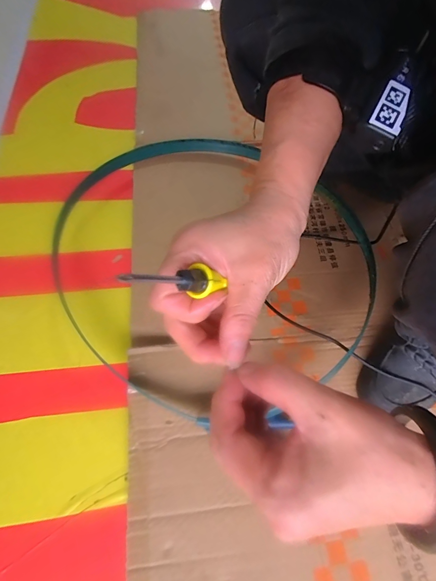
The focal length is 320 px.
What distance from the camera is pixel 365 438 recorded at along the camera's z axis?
0.487 feet

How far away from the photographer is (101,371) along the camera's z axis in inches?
17.51

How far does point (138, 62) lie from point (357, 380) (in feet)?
2.875

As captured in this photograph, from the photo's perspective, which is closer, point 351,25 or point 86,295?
point 351,25

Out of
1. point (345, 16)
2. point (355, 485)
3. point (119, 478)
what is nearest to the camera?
point (355, 485)

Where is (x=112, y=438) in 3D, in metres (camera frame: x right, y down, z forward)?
(-0.137, 0.193, 0.412)

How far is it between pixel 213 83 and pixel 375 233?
1.824 feet

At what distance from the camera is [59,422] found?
16.31 inches

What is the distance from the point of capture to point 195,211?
1.979ft

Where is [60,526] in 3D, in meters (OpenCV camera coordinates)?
(-0.183, 0.274, 0.367)

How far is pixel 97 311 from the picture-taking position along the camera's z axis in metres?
0.492

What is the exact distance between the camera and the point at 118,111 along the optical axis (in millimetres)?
805

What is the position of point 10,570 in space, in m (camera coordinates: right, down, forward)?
(-0.228, 0.307, 0.347)

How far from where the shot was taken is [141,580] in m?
0.345

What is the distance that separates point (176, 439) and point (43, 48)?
1051 mm

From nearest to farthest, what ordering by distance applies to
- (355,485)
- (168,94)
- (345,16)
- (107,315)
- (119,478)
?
(355,485), (345,16), (119,478), (107,315), (168,94)

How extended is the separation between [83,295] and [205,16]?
916mm

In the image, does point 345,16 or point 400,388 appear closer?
point 345,16

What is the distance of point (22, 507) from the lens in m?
0.373

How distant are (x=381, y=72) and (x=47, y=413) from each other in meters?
0.515

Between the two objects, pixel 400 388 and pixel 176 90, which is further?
pixel 176 90

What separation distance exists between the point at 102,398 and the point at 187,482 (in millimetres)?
155

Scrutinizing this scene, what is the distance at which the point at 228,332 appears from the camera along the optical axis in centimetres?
18.4
